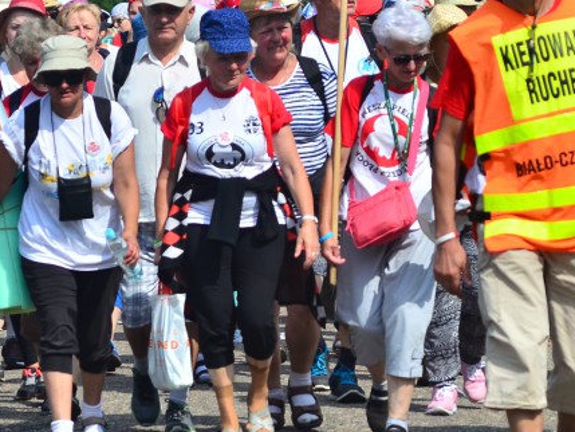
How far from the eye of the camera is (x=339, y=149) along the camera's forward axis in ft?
55.5

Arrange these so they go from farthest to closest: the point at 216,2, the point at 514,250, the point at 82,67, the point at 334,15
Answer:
the point at 216,2 → the point at 334,15 → the point at 82,67 → the point at 514,250

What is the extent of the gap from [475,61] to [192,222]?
393 centimetres

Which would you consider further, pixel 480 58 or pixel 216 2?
pixel 216 2

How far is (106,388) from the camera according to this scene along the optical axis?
2039 cm

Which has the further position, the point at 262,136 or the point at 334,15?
the point at 334,15

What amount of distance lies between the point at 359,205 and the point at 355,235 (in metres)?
0.17

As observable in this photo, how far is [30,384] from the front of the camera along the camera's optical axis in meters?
19.7

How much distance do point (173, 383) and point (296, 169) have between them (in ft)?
3.55

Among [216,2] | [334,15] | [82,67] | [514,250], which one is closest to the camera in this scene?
[514,250]

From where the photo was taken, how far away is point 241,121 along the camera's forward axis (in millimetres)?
16056

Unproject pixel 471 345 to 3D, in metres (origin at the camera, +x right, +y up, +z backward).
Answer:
(0.92, -0.65, -18.70)

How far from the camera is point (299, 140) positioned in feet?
59.3

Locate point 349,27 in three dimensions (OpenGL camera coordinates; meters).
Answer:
(0.34, 1.03, -20.52)

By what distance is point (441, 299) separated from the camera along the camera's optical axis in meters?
18.0

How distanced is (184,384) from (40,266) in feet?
2.62

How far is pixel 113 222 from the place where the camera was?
640 inches

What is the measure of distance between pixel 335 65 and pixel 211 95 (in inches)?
160

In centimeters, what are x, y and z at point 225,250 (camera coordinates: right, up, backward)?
(-27, -15, -1609)

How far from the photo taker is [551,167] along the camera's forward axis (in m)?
12.3

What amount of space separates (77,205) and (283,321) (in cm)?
1044

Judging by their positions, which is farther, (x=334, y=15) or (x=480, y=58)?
(x=334, y=15)

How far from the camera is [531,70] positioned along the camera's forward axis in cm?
1230
